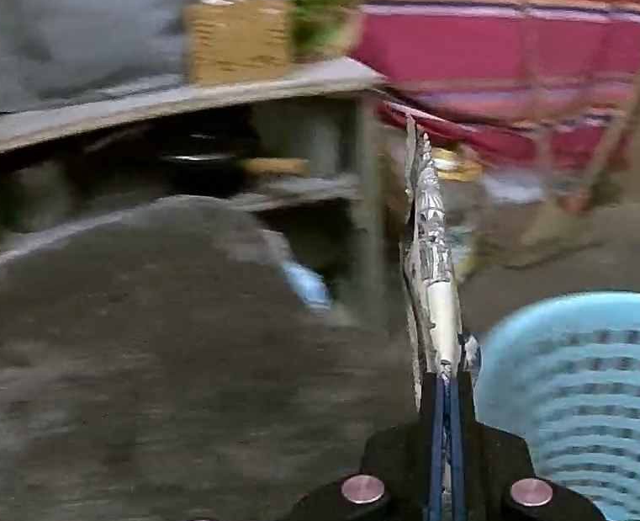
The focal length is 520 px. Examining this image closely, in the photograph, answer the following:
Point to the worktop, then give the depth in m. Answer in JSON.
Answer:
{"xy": [108, 383], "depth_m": 0.303}

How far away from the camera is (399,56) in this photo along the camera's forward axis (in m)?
1.167

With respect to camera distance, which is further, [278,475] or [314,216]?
[314,216]

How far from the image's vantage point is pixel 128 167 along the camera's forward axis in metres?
1.028

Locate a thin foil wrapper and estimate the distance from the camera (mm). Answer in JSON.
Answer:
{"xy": [433, 248], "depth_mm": 137}

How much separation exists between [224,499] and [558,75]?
138.6 centimetres

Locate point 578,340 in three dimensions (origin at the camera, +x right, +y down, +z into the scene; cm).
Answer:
(17.6, 5.6, 32.4)

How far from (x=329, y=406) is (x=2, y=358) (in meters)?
0.255

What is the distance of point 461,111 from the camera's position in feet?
4.130

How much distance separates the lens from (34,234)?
0.853 meters

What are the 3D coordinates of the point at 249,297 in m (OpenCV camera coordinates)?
(-0.050, 0.025, 0.362)

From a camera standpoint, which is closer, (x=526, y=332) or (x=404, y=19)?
(x=526, y=332)

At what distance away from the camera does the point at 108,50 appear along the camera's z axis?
0.755m

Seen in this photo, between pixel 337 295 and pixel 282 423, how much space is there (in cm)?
86.7

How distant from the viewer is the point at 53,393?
0.299 meters

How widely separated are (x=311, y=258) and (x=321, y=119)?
0.338 metres

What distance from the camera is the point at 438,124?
1268mm

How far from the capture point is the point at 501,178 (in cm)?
136.8

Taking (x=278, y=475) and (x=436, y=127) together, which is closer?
(x=278, y=475)
